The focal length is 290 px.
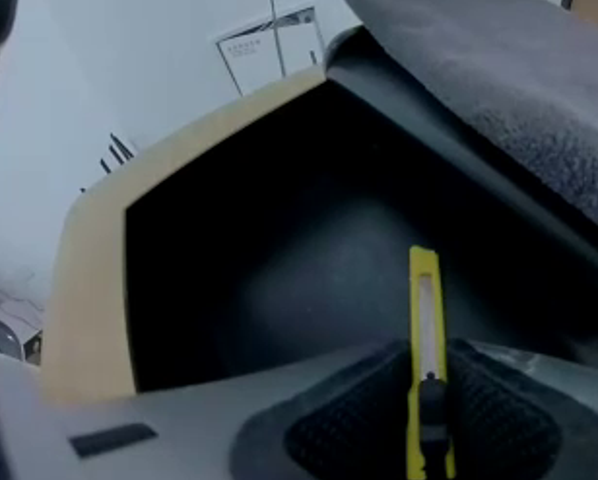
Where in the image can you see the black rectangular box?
(251, 273)

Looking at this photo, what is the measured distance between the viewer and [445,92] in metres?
0.081

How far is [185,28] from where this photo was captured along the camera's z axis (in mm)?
721

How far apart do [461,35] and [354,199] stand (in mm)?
101

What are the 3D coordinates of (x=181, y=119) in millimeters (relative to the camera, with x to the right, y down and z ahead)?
(-384, -355, 920)

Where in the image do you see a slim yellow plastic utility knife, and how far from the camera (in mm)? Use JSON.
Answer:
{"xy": [424, 294], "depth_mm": 114}

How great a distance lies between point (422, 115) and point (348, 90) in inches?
1.78

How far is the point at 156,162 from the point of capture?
0.990ft

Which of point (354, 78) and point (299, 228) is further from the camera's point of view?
point (299, 228)

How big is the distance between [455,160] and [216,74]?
932mm

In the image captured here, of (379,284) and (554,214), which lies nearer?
(554,214)

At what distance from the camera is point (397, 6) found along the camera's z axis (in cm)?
10.3

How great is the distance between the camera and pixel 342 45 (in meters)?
0.126

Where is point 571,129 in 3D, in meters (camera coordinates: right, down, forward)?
(0.064, -0.027, 0.046)

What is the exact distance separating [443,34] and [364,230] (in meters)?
0.102

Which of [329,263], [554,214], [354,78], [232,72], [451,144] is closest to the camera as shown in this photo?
[554,214]

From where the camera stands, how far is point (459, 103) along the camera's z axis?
0.077 metres

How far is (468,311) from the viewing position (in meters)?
0.111

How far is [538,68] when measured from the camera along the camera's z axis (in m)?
0.062
